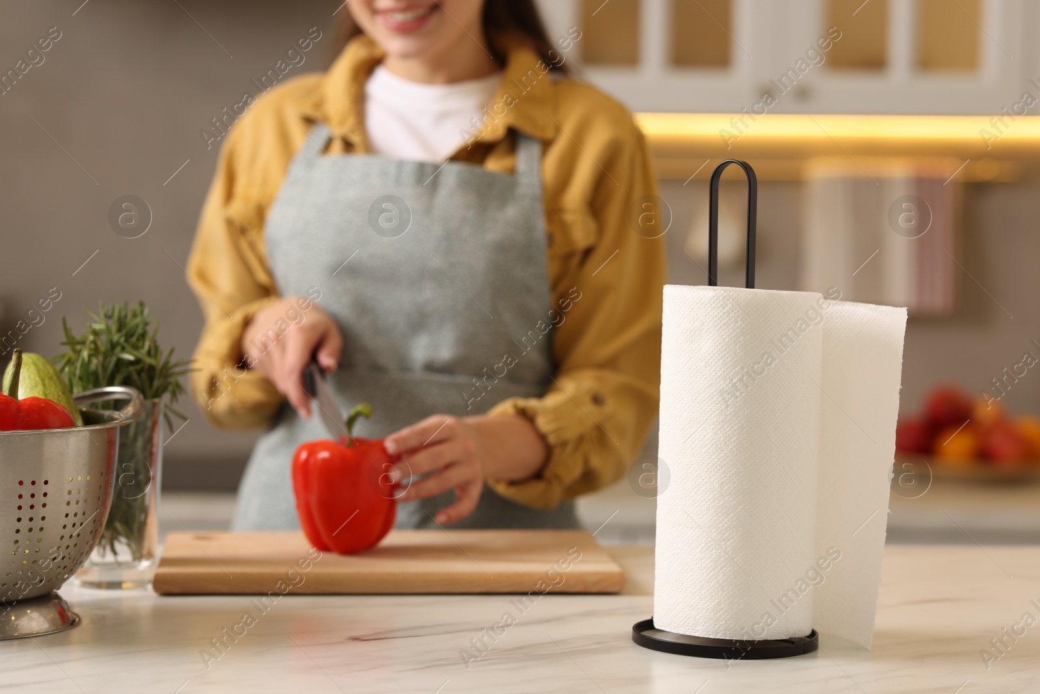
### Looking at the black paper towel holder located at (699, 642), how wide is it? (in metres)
0.120 metres.

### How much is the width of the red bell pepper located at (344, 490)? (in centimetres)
8.5 centimetres.

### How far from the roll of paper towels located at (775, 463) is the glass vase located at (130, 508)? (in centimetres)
49.8 centimetres.

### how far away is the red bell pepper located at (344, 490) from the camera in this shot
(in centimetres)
132.3 centimetres.

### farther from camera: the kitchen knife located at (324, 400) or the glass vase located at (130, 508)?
The kitchen knife.

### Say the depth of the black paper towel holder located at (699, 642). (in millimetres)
1033 millimetres.

